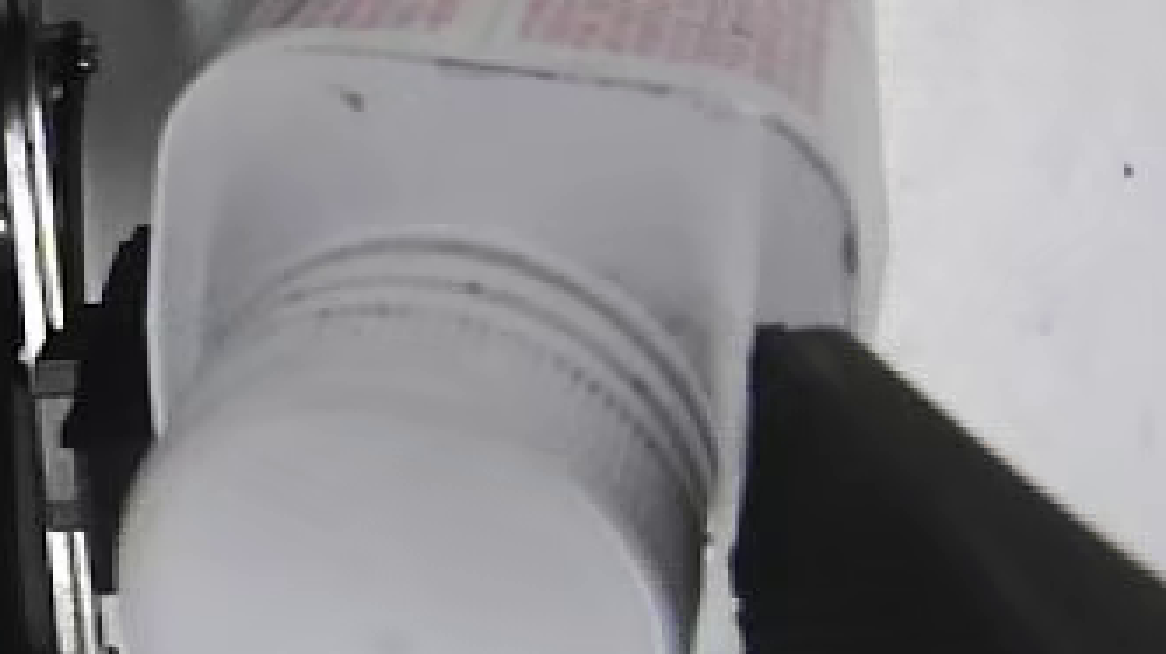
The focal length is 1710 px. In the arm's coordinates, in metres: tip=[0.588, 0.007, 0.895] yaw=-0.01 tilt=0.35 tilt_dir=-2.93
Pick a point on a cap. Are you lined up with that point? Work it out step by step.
Cap: at (414, 606)
Going straight down, the gripper lands at: (331, 464)
Gap right in the image: about 0.010 m
Gap up in the image: about 0.003 m
Image right, in the arm's axes = (cos(yaw), sin(yaw)) = (cos(-0.01), sin(-0.01)) = (1.000, -0.010)
Image up, in the arm's axes = (-sin(yaw), cos(yaw)) = (0.010, 1.000)
Move = gap right * image right + gap up * image up = 0.010 * (1.000, -0.010) + 0.003 * (0.010, 1.000) = (0.010, 0.003) m
New position = tip + move = (0.588, 0.007) + (0.010, 0.003) = (0.598, 0.010) m
Length of the move = sqrt(0.010^2 + 0.003^2) = 0.010 m
Lined up (within 0.02 m)? 0.010 < 0.02, so yes
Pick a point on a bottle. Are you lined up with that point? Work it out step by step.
Bottle: at (568, 78)
Going straight down, the gripper lands at: (331, 464)
Gap right in the image: about 0.011 m
Gap up in the image: about 0.022 m
Image right, in the arm's axes = (cos(yaw), sin(yaw)) = (cos(-0.01), sin(-0.01)) = (1.000, -0.010)
Image up, in the arm's axes = (-sin(yaw), cos(yaw)) = (0.010, 1.000)
Move = gap right * image right + gap up * image up = 0.011 * (1.000, -0.010) + 0.022 * (0.010, 1.000) = (0.011, 0.022) m
New position = tip + move = (0.588, 0.007) + (0.011, 0.022) = (0.599, 0.029) m
Length of the move = sqrt(0.011^2 + 0.022^2) = 0.025 m
Lined up (within 0.02 m)? 0.025 >= 0.02, so no
